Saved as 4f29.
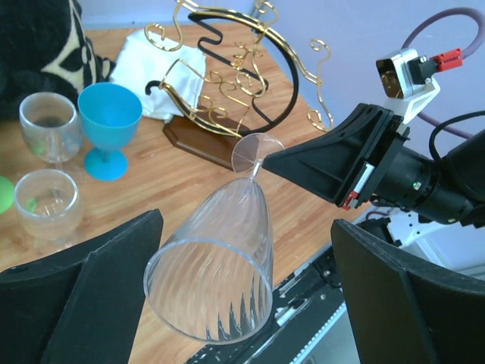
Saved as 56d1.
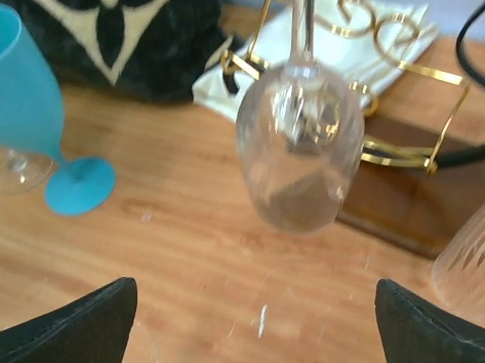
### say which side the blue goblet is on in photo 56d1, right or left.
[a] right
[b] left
b

